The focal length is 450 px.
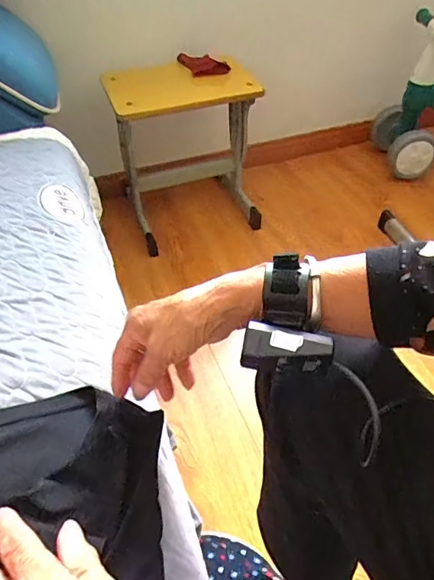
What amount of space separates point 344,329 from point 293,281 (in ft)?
0.20

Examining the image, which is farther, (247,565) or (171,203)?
(171,203)

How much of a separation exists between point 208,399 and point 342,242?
67.4 cm

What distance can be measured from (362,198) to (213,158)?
1.669 ft

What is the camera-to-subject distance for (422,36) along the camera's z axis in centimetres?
137.1

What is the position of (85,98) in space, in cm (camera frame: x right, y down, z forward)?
(-51.6, -74.9, 174.7)

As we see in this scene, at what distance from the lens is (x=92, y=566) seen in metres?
0.28

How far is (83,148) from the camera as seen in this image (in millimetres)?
1908

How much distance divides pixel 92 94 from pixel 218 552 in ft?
5.39

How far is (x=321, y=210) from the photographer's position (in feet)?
4.54

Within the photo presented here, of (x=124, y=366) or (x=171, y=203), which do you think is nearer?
(x=124, y=366)

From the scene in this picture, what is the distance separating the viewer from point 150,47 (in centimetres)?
152.7

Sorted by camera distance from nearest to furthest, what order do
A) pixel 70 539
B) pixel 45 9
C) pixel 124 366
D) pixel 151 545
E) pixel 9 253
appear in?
pixel 70 539, pixel 151 545, pixel 124 366, pixel 9 253, pixel 45 9

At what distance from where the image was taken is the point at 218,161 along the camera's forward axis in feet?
4.32

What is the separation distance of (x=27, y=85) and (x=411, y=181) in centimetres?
110.4

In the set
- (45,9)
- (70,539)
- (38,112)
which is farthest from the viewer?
(45,9)

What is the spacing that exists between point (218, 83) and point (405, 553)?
41.53 inches

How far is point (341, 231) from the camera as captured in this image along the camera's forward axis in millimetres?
1335

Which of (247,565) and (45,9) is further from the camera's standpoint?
(45,9)

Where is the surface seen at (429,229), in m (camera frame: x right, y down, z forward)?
(0.683, -0.196, 1.438)

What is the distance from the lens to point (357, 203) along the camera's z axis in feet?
4.72

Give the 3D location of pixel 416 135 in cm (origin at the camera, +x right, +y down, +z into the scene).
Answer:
(62.6, -48.7, 140.3)

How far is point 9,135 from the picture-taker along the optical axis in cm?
80.9
